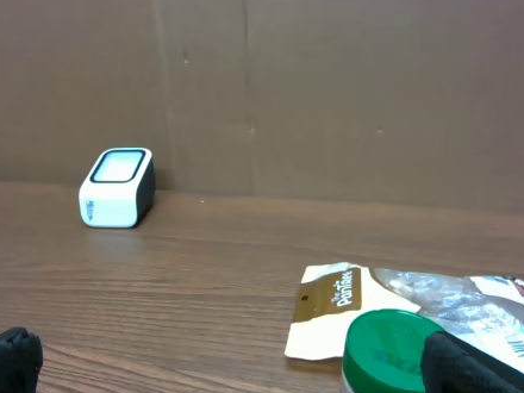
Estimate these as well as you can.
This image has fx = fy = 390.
end effector to the green lid at (388, 332) axial	11.2 centimeters
